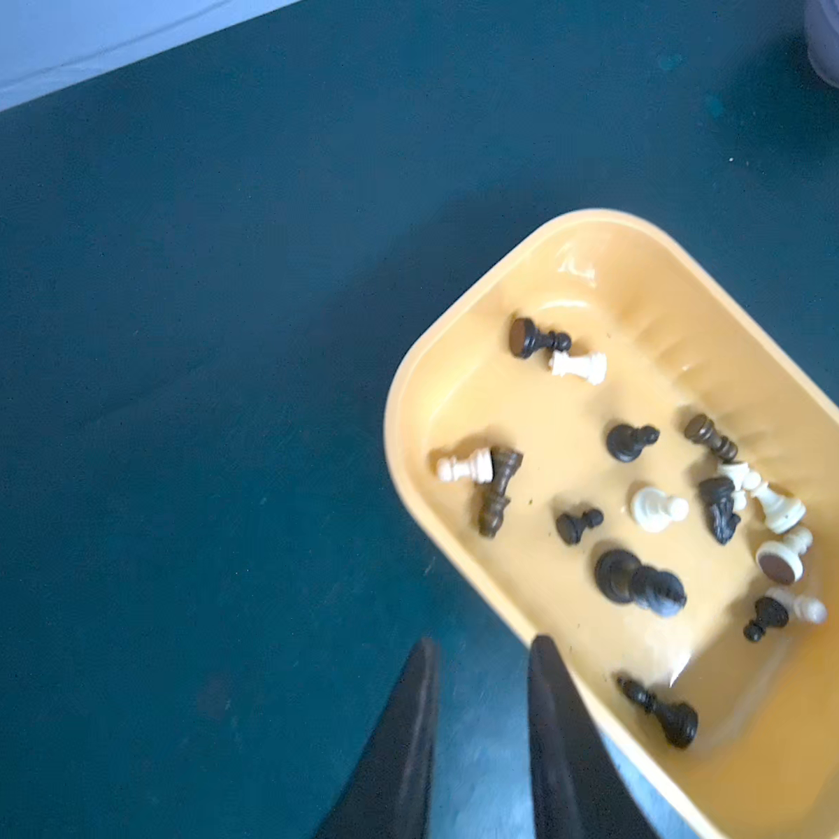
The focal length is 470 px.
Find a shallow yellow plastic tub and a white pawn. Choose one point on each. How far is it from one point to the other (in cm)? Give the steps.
Shallow yellow plastic tub: at (812, 703), depth ≈ 21.6 cm
White pawn: at (658, 508), depth ≈ 23.5 cm
Gap across the image ≈ 10.3 cm
Depth gap = 23.5 − 21.6 = 1.9 cm
Distance = √(gap across the image² + depth gap²) = √(10.3² + 1.9²) = 10.5 cm
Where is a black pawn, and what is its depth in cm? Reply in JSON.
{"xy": [677, 718], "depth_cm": 22.4}
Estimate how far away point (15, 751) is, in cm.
19.5
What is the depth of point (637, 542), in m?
0.24
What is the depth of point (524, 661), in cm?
23.1
